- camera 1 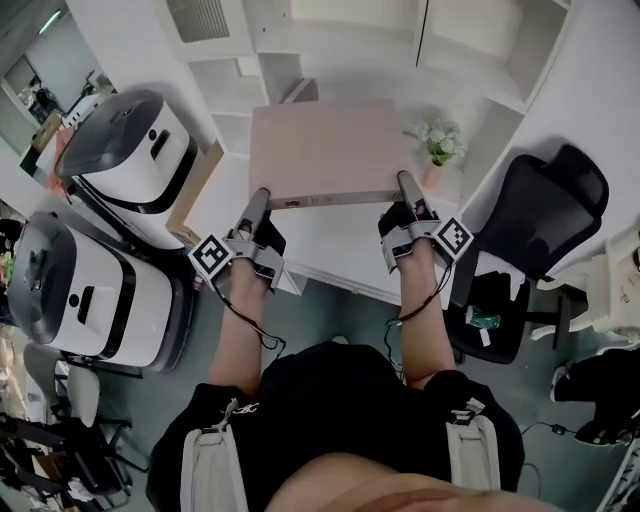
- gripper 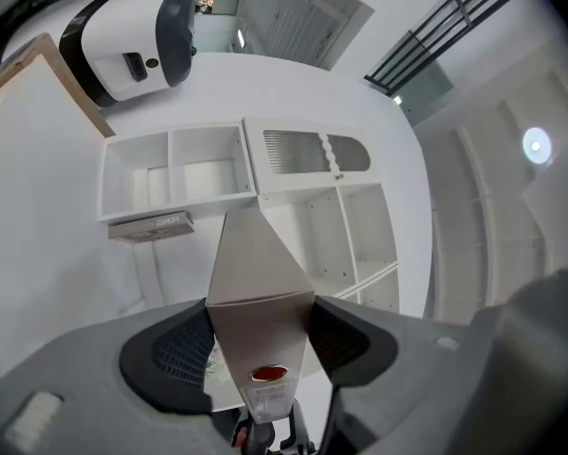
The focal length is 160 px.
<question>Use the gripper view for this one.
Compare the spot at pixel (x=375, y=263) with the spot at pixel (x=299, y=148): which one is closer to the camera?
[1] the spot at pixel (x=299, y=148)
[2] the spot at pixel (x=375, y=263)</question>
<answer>1</answer>
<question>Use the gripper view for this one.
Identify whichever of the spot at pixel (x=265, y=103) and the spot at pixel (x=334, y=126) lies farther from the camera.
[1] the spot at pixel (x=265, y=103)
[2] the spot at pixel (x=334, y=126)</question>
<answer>1</answer>
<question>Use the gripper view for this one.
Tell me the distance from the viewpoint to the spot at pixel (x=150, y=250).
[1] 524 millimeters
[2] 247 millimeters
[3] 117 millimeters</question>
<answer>1</answer>
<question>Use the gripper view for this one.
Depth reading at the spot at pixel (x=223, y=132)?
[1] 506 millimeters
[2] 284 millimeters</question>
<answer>1</answer>
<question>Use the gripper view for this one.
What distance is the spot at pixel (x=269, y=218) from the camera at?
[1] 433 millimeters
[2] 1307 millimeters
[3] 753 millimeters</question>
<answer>3</answer>
